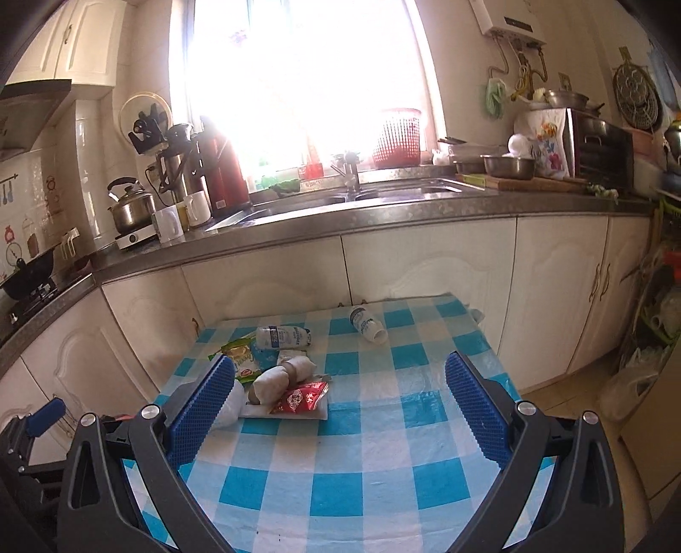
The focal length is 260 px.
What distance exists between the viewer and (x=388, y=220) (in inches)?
19.01

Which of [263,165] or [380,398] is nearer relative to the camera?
[380,398]

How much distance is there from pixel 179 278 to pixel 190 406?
0.616 meters

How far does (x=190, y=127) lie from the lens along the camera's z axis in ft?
2.563

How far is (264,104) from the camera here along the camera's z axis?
36.62 inches

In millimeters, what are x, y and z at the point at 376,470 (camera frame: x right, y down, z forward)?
(37, 209, 234)

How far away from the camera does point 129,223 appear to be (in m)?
0.730

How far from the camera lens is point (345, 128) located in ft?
2.844

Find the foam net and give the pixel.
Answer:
(232,406)

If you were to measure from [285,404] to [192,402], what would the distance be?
10.05 inches

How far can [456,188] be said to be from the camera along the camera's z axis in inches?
26.84

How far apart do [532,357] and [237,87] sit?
5.273 feet

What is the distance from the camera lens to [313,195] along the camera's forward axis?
0.925 metres

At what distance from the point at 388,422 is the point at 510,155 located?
0.702m

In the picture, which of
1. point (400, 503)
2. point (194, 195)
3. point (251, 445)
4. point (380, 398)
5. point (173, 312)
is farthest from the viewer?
point (194, 195)

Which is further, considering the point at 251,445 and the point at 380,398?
the point at 380,398

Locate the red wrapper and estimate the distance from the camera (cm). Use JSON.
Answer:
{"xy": [300, 397], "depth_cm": 30.0}

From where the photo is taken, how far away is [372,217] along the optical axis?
0.481 m

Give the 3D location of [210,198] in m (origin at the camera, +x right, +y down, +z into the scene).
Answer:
(-0.477, -0.305, 0.833)
